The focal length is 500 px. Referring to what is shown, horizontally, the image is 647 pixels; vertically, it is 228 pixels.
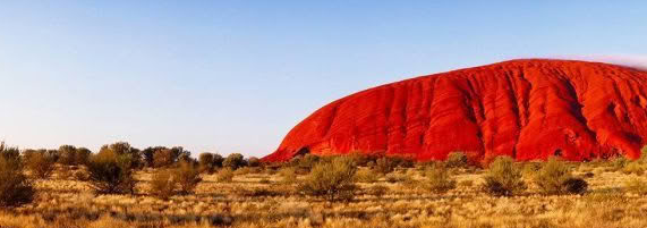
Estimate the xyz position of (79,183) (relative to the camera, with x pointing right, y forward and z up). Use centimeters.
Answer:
(-1218, 2836, -362)

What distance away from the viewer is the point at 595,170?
39773 millimetres

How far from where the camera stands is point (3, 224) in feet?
34.8

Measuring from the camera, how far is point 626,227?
7508mm

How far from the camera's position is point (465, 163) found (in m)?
58.8

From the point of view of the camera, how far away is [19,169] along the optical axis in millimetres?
17249

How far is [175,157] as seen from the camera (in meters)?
55.3

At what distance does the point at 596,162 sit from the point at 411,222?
50.8 m

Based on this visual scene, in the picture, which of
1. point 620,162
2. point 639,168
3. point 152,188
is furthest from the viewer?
point 620,162

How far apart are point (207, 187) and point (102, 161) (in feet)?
18.0

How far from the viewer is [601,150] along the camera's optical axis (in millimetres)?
66295

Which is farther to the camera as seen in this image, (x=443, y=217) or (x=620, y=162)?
(x=620, y=162)

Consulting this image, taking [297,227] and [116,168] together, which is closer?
[297,227]

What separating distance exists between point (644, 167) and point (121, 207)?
38.1 m

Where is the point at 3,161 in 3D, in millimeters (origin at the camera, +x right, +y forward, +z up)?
(-8755, 15891, -1383)

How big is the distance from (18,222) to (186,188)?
12263 millimetres

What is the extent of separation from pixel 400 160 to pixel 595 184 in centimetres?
2953

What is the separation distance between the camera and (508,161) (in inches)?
928

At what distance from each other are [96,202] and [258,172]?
2574 centimetres

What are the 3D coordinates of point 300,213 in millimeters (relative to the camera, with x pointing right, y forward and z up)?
(-541, 14232, -2784)

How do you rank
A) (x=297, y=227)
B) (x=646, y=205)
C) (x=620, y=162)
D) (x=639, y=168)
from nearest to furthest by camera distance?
(x=297, y=227), (x=646, y=205), (x=639, y=168), (x=620, y=162)

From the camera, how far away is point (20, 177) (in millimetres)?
16119

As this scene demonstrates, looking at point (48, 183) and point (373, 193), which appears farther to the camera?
point (48, 183)
